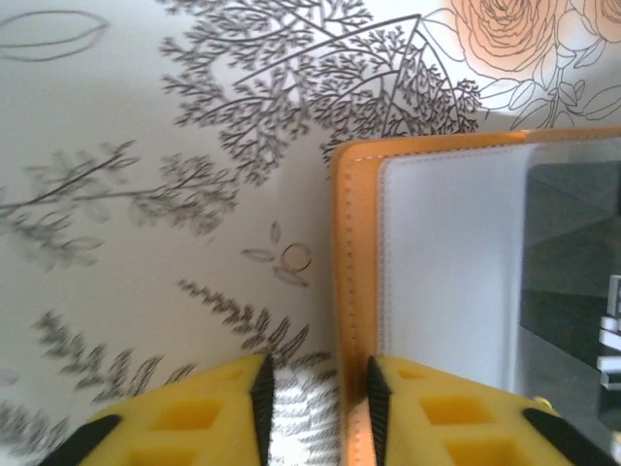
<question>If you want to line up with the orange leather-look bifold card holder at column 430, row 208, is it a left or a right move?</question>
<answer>right</answer>
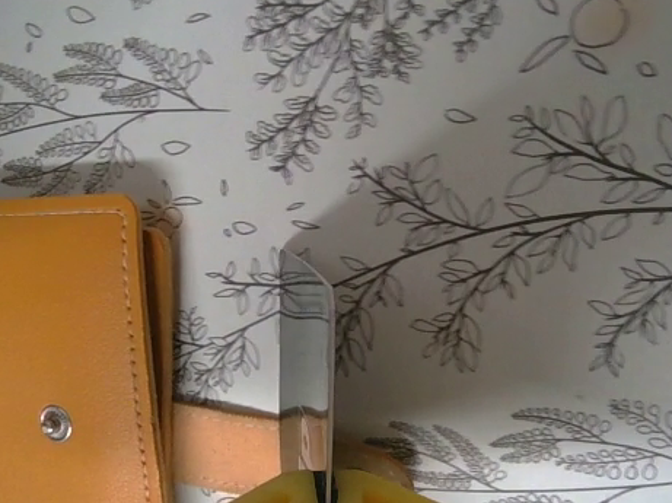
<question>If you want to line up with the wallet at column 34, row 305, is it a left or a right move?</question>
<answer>left</answer>
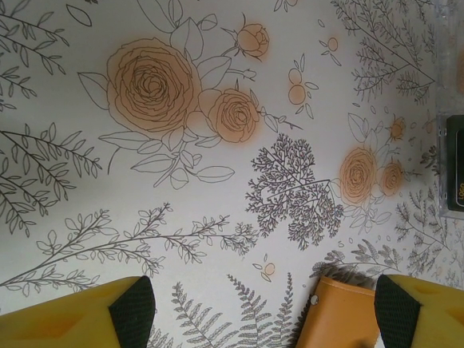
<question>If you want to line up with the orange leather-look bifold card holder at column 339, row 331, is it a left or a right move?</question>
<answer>right</answer>
